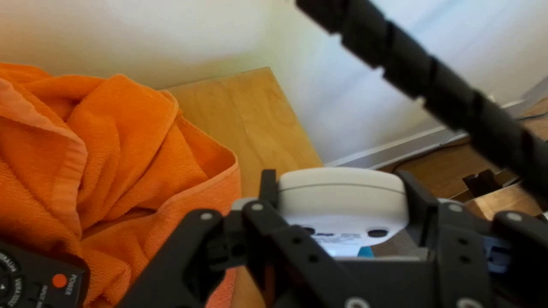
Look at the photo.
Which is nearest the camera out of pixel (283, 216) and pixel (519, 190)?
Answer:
pixel (283, 216)
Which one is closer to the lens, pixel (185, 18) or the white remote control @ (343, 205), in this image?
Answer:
the white remote control @ (343, 205)
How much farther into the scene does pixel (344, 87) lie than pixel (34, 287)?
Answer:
approx. 49.7 cm
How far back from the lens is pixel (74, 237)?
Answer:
approx. 21.8 cm
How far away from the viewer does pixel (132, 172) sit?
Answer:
approx. 27.0 cm
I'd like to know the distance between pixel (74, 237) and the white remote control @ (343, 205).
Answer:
approx. 19.0 cm
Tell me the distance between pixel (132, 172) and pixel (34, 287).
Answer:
approx. 10.9 cm
